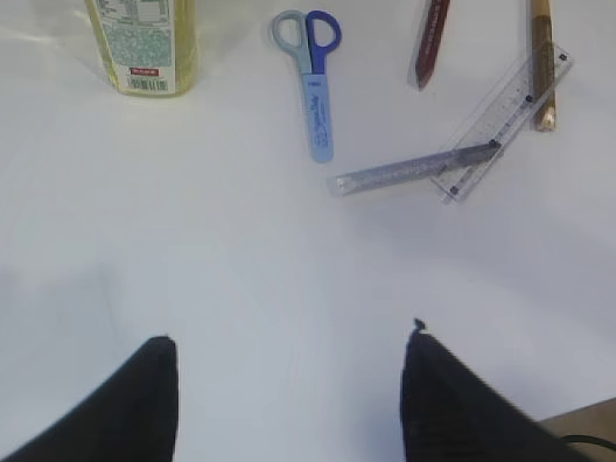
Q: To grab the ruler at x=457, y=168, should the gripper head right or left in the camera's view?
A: right
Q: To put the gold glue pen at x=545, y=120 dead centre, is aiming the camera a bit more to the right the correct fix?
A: yes
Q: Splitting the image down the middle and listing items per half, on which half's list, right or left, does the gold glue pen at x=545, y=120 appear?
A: right
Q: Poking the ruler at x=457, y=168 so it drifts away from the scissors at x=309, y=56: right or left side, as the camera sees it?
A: left
